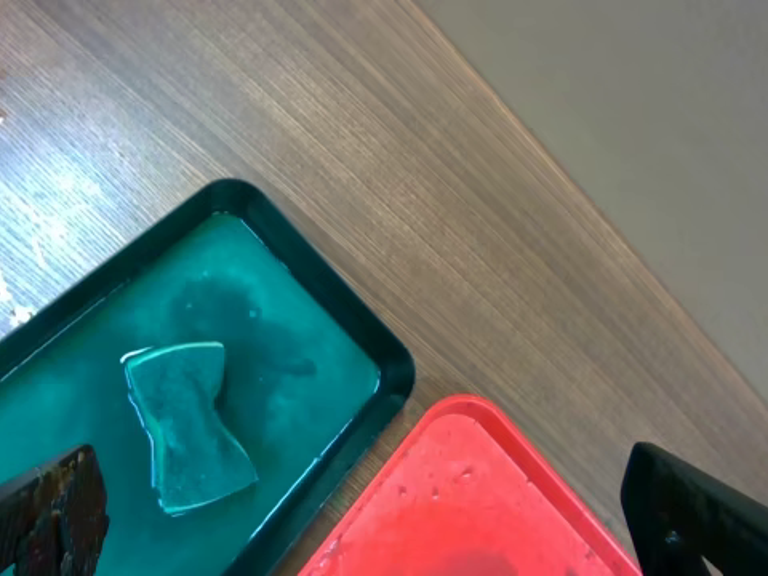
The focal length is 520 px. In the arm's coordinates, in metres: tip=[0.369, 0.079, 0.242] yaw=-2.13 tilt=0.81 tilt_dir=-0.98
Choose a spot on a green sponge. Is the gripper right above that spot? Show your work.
Green sponge: pixel (202, 469)
Where the gripper would land: (206, 443)
Error right in the picture ≈ -0.001 m
Error up in the picture ≈ -0.015 m
Picture right, in the arm's axes = (cos(yaw), sin(yaw)) = (cos(-2.13), sin(-2.13)) = (-0.531, -0.848)
Picture up, in the arm's axes = (-sin(yaw), cos(yaw)) = (0.848, -0.531)
Move = error right × picture right + error up × picture up = -0.001 × (-0.531, -0.848) + (-0.015) × (0.848, -0.531) = (-0.012, 0.009) m
New position = tip + move = (0.369, 0.079) + (-0.012, 0.009) = (0.357, 0.088) m
Distance to move = √((-0.012)² + 0.009²) = 0.015 m
Lined up (within 0.02 m)? 0.015 < 0.02, so yes
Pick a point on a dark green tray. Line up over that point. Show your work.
Dark green tray: pixel (312, 354)
Where the gripper would land: (206, 443)
Error right in the picture ≈ 0.069 m
Error up in the picture ≈ 0.059 m
Picture right, in the arm's axes = (cos(yaw), sin(yaw)) = (cos(-2.13), sin(-2.13)) = (-0.531, -0.848)
Picture up, in the arm's axes = (-sin(yaw), cos(yaw)) = (0.848, -0.531)
Move = error right × picture right + error up × picture up = 0.069 × (-0.531, -0.848) + 0.059 × (0.848, -0.531) = (0.013, -0.090) m
New position = tip + move = (0.369, 0.079) + (0.013, -0.090) = (0.382, -0.011) m
Distance to move = √(0.013² + (-0.090)²) = 0.091 m
Lined up already (within 0.02 m)? 0.091 ≥ 0.02, so no
